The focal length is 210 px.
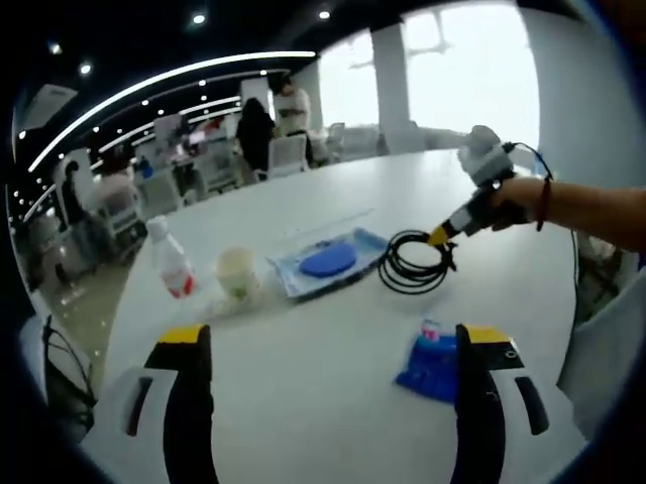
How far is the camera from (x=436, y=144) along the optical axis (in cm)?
219.4

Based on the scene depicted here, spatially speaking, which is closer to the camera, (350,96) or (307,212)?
(307,212)

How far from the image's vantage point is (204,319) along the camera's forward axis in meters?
0.28

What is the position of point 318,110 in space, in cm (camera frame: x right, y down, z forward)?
(-27.9, -275.7, 410.1)

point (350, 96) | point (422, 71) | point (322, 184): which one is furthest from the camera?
point (350, 96)

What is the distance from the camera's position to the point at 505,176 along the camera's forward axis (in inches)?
7.63

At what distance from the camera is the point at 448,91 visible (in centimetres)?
174.2

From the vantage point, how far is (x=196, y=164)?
8.105 ft

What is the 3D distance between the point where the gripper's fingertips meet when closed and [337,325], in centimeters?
16.1

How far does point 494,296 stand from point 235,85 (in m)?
6.55

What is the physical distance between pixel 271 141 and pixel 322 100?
2863 millimetres

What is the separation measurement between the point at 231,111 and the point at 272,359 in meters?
6.28

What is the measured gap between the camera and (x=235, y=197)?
82.4cm

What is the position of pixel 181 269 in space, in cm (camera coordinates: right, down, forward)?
(-20.1, 4.5, 23.3)

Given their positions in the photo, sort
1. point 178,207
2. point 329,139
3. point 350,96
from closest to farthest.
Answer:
point 178,207, point 329,139, point 350,96

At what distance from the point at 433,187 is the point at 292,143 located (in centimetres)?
170.5

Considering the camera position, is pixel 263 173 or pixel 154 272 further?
pixel 263 173

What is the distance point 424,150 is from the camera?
1532 mm

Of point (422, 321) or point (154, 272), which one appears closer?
point (422, 321)

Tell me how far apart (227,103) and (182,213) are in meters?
5.65

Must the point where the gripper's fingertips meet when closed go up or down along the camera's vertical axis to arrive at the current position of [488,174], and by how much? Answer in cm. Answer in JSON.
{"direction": "up", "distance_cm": 12.6}

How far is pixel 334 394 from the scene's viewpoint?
0.18 metres

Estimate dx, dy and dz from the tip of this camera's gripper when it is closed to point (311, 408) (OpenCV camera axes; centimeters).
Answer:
(-1.8, 13.0, 4.5)

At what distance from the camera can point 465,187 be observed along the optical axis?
0.71m

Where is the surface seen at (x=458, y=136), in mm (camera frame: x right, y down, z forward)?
(1424, -1116, 1893)

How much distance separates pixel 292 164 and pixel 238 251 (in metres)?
2.02

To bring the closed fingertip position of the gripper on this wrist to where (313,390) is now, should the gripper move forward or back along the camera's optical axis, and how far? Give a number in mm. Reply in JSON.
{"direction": "forward", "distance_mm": 65}
